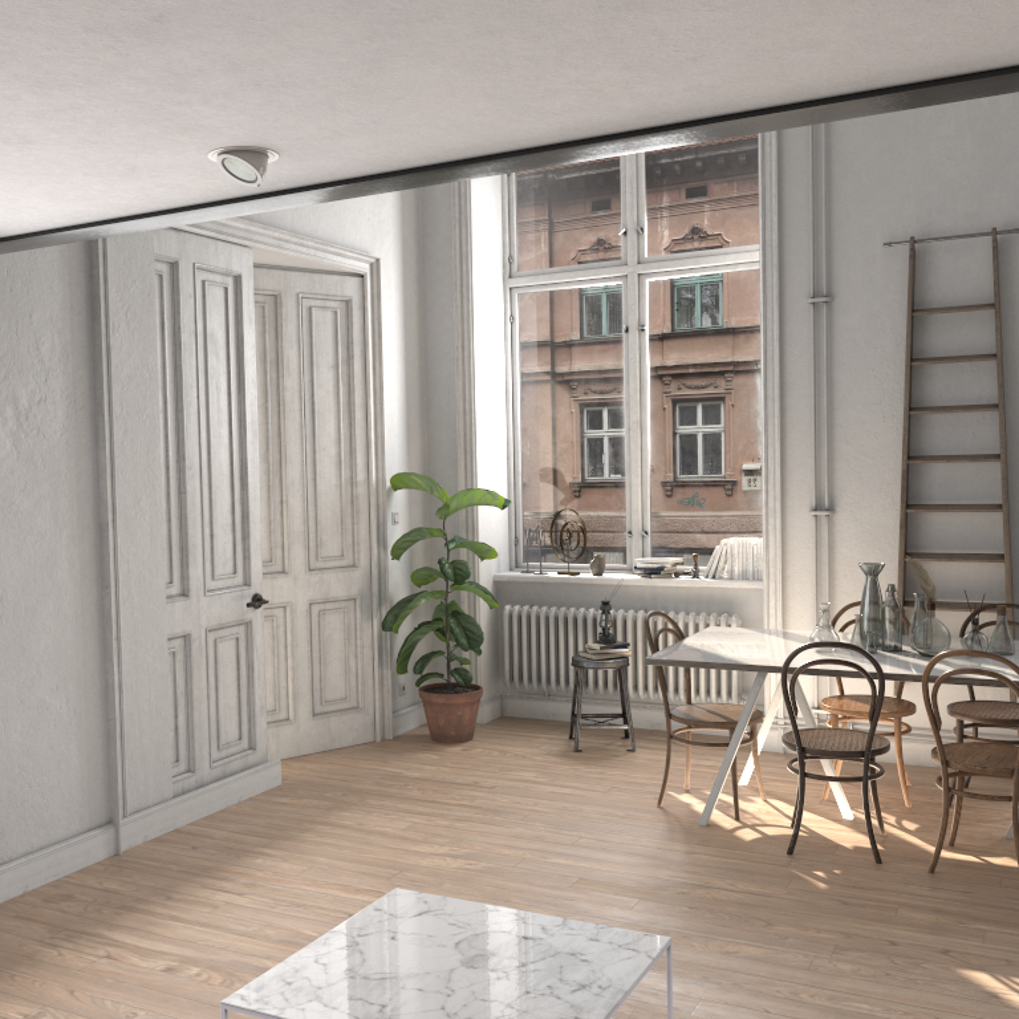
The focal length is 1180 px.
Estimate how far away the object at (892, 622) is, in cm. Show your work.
Endpoints: (890, 583), (893, 651)
Actual size ≈ 30.8 cm
Size in the image = √((893 − 890)² + (651 − 583)²) = 68 px
Depth = focal length × actual size / size in the image = 1180 × 30.8 / 68 = 534.5 cm
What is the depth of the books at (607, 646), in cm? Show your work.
Endpoints: (584, 646), (630, 645)
Actual size ≈ 26.9 cm
Size in the image = √((630 − 584)² + (646 − 645)²) = 46 px
Depth = focal length × actual size / size in the image = 1180 × 26.9 / 46 = 690.0 cm
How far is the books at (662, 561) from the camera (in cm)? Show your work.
Endpoints: (634, 562), (683, 561)
Actual size ≈ 30.6 cm
Size in the image = √((683 − 634)² + (562 − 561)²) = 49 px
Depth = focal length × actual size / size in the image = 1180 × 30.6 / 49 = 736.9 cm
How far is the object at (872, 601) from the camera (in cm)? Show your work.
Endpoints: (872, 562), (870, 651)
Actual size ≈ 41.1 cm
Size in the image = √((872 − 870)² + (651 − 562)²) = 89 px
Depth = focal length × actual size / size in the image = 1180 × 41.1 / 89 = 544.9 cm
